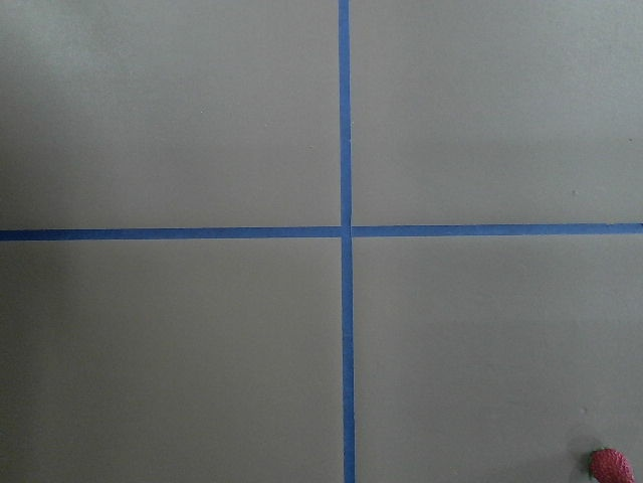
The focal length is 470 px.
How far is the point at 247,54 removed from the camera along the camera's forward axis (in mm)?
438

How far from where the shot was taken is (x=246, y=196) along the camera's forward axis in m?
0.43

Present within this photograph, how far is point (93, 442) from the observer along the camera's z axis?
0.42m

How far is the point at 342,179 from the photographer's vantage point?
0.43 metres

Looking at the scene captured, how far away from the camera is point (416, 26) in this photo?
436 millimetres

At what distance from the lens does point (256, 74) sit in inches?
17.18

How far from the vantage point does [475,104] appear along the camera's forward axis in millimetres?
430

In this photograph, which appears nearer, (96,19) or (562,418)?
(562,418)

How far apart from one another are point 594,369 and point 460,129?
24.4 cm

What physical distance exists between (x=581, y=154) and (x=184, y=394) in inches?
16.50

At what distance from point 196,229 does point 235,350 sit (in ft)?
0.38

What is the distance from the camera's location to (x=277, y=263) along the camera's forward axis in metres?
0.42

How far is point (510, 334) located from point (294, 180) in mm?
238

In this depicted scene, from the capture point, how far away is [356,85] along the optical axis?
1.422ft

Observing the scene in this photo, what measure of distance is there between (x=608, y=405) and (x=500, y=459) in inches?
4.18

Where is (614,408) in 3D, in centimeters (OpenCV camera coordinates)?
(25.7, 14.4, 40.8)

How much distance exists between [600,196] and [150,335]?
426mm

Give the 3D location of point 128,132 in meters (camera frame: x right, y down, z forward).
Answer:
(-0.181, -0.104, 0.435)

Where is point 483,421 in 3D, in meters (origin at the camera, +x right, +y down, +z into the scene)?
(0.142, 0.155, 0.410)
